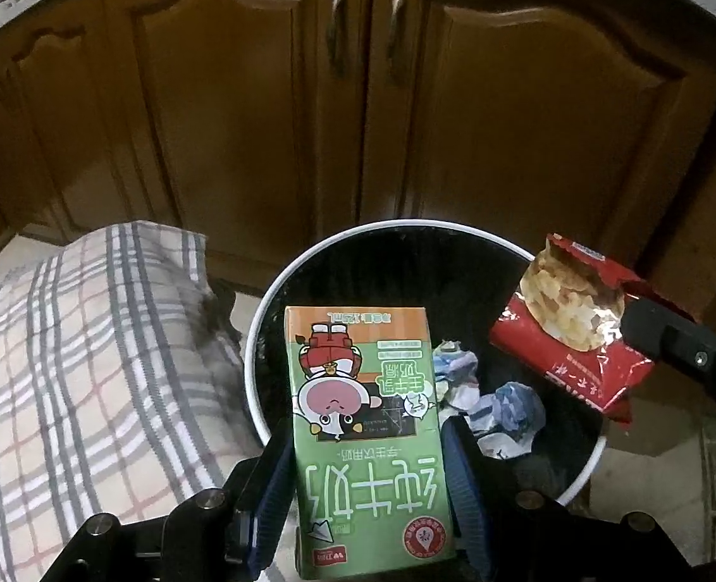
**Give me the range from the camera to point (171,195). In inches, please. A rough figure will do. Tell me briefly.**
Maybe 28 inches.

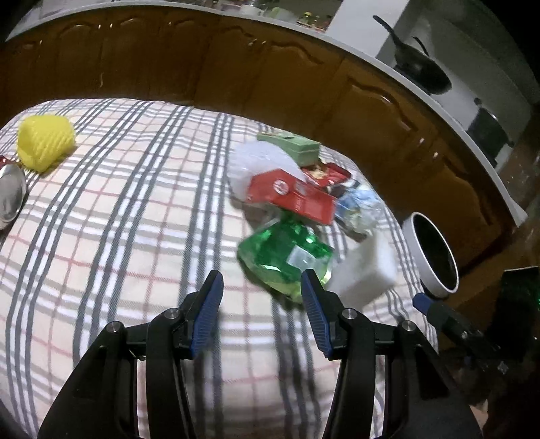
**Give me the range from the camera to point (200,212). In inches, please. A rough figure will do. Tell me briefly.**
Maybe 8 inches.

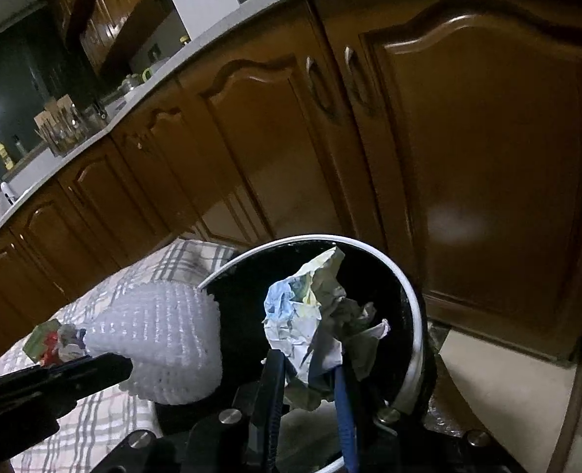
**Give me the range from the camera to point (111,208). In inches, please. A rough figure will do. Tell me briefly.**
Maybe 55 inches.

